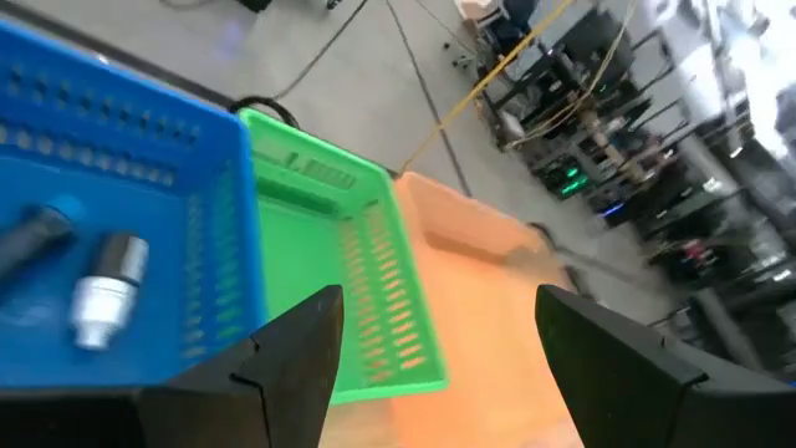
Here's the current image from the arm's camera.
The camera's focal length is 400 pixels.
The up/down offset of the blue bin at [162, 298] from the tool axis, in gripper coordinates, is 3.7 centimetres down.
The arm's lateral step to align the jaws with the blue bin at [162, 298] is 12.0 centimetres left.
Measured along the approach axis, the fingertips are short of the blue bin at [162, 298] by 6.5 centimetres.
